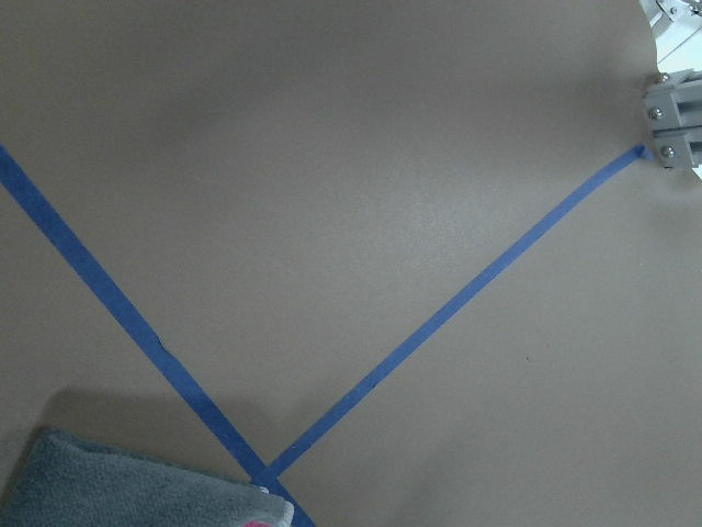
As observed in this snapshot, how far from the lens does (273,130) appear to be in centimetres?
27.4

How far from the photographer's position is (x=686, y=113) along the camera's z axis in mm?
371

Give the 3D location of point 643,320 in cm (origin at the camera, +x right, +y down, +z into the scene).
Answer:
(23.9, 4.5, 41.6)

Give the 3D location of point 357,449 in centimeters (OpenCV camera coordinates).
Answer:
(0.4, 11.4, 31.7)

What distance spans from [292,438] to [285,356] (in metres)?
0.050

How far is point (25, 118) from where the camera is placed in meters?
0.227

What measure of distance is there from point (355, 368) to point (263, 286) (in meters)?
0.078

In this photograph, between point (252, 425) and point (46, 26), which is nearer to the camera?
point (46, 26)

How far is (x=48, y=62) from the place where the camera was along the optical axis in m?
0.228

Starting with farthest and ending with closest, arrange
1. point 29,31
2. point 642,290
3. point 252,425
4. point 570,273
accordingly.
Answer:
point 642,290 > point 570,273 > point 252,425 > point 29,31

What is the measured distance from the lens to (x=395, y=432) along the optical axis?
32.8 centimetres

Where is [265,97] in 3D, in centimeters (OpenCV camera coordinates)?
(-4.5, -9.0, 27.1)

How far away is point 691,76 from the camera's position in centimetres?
37.0

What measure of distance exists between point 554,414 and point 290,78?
0.304 m

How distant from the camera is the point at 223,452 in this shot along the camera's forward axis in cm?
28.2

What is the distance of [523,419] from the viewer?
373mm

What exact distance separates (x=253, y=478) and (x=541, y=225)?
25.2 cm

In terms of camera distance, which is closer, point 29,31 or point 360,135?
point 29,31

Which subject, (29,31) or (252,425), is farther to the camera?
(252,425)

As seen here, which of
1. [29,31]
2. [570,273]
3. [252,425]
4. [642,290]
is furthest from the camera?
[642,290]

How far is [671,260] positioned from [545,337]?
0.145 metres

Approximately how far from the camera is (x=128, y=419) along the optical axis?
0.259 metres

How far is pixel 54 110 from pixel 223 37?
88mm
